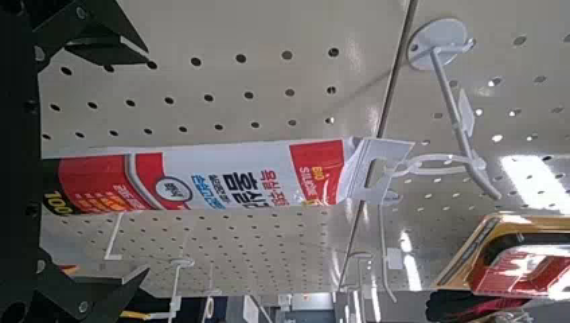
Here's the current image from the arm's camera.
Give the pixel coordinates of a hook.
[457, 115]
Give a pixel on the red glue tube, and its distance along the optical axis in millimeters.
[254, 178], 116 mm
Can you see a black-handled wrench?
no
